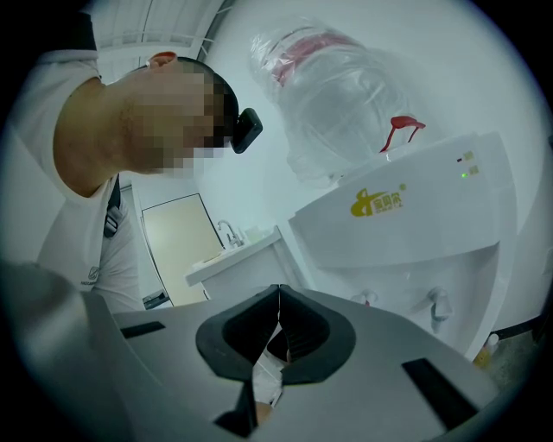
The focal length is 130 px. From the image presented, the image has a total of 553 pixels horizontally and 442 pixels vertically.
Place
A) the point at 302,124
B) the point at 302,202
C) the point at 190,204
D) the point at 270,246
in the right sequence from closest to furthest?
the point at 302,124, the point at 302,202, the point at 270,246, the point at 190,204

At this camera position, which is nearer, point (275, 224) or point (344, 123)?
point (344, 123)

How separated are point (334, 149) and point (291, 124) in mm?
100

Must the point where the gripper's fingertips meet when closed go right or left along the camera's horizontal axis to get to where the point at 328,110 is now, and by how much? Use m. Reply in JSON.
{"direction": "right", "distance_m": 0.083}

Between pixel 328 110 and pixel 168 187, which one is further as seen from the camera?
pixel 168 187

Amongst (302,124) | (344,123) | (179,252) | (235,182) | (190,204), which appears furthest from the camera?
(190,204)

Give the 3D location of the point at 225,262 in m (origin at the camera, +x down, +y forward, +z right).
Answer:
(0.187, 0.540, -0.229)

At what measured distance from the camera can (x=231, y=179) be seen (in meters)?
0.933

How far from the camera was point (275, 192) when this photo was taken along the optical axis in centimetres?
65.1

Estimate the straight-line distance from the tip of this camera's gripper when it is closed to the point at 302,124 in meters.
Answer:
0.244

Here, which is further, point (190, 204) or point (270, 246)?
point (190, 204)

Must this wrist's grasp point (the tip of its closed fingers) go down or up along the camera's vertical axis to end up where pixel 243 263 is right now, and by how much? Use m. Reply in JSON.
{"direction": "down", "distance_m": 0.158}

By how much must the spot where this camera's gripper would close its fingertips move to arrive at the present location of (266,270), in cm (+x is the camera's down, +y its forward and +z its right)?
(21.9, 56.4, -5.3)

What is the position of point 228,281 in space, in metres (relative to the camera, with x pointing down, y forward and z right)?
(0.283, 0.541, -0.224)

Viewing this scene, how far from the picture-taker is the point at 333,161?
0.687ft

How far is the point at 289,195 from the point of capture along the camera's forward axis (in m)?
0.594

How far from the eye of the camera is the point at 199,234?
161.2 cm

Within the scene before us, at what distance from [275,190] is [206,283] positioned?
53.5cm

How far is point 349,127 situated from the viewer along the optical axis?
154 mm

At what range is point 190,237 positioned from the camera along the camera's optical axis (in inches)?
60.62

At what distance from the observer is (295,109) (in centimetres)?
19.1

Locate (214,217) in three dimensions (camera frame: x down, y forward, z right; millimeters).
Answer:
(-23, 1549, -793)

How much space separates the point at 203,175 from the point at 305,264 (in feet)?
4.873

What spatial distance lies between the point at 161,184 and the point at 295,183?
2.484m

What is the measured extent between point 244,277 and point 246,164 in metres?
0.635

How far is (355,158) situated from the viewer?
0.598 feet

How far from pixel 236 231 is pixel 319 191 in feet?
2.969
